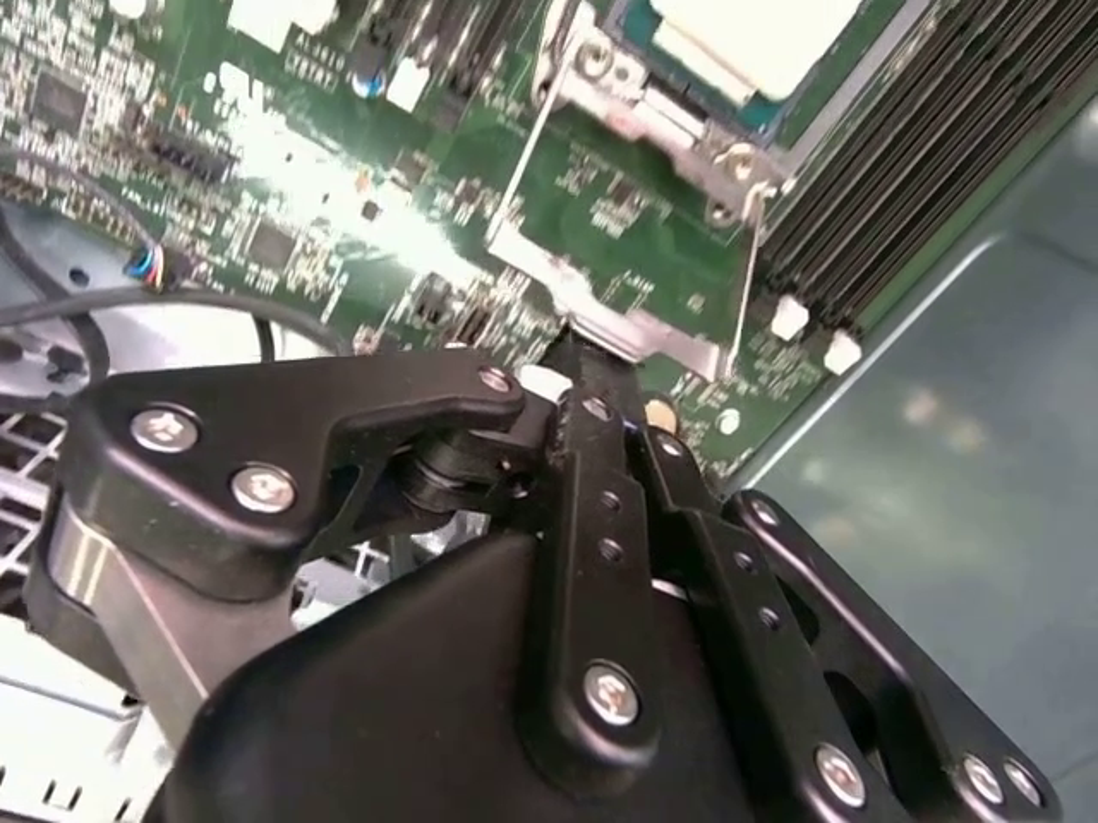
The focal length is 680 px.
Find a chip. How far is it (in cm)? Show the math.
Pixel: (59, 103)
Edge pixels: (49, 123), (69, 83)
Size in the image = √((69 − 49)² + (123 − 83)²) = 45 px
Real size ≈ 1.2 cm
Distance = focal length × real size / size in the image = 680 × 1.2 / 45 = 18.1 cm
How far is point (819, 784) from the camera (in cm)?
6.3
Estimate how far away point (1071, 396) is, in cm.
14.5
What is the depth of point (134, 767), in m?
0.177
